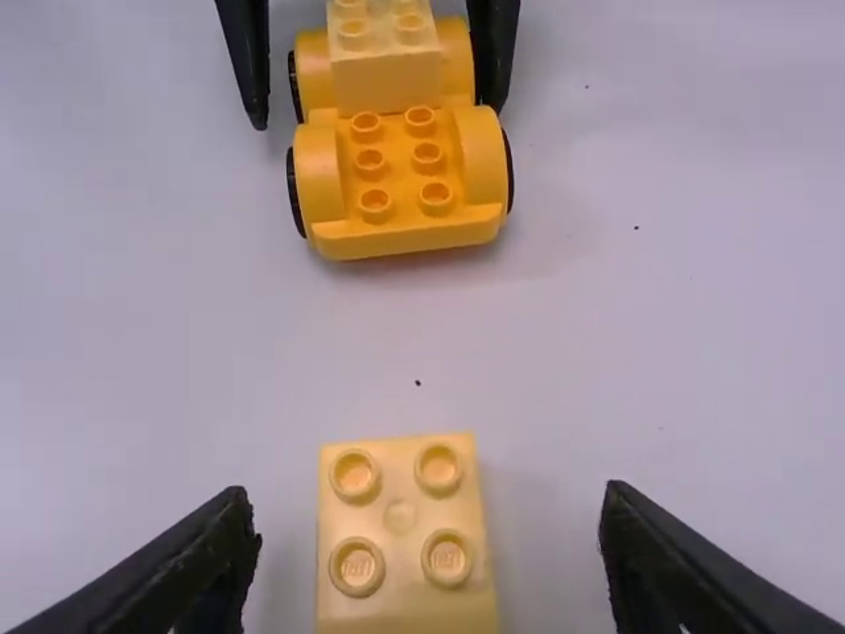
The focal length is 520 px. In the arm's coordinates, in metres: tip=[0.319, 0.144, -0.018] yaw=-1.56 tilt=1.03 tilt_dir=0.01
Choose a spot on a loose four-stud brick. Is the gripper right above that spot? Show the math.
Loose four-stud brick: at (404, 530)
Going straight down, the gripper lands at: (428, 515)
Gap right in the image: about -0.004 m
Gap up in the image: about -0.003 m
Image right, in the arm's axes = (cos(yaw), sin(yaw)) = (cos(-1.56), sin(-1.56)) = (0.011, -1.000)
Image up, in the arm's axes = (-sin(yaw), cos(yaw)) = (1.000, 0.011)
Move = gap right * image right + gap up * image up = -0.004 * (0.011, -1.000) + (-0.003) * (1.000, 0.011) = (-0.003, 0.004) m
Goal = tip + move = (0.319, 0.144) + (-0.003, 0.004) = (0.316, 0.148) m
Length of the move = sqrt((-0.003)^2 + 0.004^2) = 0.005 m
Lined up (within 0.02 m)? 0.005 < 0.02, so yes
